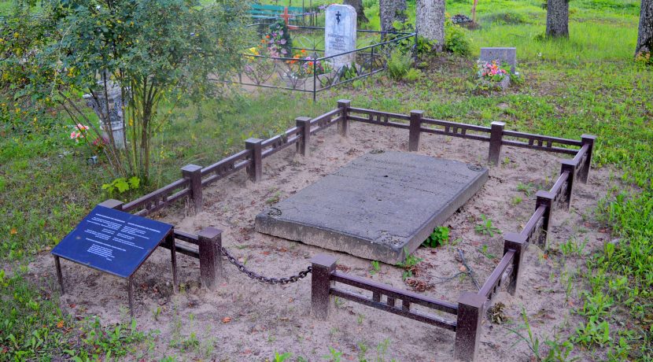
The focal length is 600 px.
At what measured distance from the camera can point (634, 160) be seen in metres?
7.92

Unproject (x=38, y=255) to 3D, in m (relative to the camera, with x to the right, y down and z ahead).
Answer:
(-2.67, 0.69, 5.60)

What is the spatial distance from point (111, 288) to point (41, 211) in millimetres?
1948

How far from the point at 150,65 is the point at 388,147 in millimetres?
4143

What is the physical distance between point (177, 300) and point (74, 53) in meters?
2.53

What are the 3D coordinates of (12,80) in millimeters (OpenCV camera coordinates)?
(-2929, -935, 5625)

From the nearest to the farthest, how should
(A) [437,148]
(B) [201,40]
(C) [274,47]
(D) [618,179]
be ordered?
(B) [201,40] < (D) [618,179] < (A) [437,148] < (C) [274,47]

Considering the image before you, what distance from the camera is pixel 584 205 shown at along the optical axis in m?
6.83

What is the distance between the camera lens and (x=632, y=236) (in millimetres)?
5809

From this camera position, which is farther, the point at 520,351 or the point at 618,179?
the point at 618,179

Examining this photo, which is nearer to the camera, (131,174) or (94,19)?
(94,19)

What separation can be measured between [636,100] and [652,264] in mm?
6406

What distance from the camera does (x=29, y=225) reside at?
6.07 meters

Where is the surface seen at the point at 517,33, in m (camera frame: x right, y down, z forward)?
(5.51, -4.26, 17.42)

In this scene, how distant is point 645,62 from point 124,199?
38.7ft

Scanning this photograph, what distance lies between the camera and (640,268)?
206 inches

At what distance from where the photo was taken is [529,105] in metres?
10.5

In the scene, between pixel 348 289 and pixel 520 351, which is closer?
pixel 520 351

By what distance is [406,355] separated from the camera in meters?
4.23

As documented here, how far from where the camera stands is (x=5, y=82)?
5.83 m

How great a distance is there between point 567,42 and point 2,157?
1318 cm

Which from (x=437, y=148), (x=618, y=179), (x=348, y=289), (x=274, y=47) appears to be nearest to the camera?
(x=348, y=289)

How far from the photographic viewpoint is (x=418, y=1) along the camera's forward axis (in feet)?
45.6
